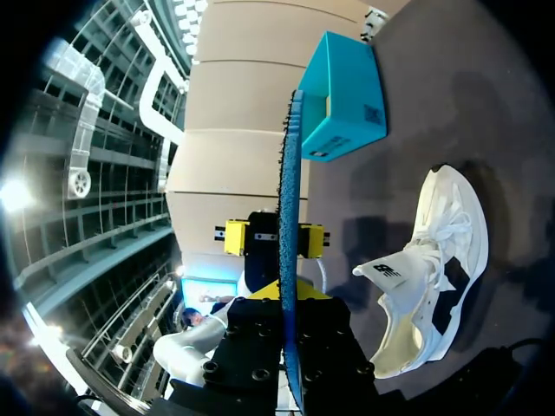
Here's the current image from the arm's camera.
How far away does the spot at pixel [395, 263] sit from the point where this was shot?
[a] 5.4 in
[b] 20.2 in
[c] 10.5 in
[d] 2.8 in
a
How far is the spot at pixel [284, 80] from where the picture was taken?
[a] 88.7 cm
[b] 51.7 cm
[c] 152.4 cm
c
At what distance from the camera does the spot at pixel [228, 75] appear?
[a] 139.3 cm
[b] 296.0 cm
a
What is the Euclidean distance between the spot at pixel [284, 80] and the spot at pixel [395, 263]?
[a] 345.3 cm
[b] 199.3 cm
b
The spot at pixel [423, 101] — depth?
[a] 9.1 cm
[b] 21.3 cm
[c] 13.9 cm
b
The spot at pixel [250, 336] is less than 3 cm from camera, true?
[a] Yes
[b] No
b
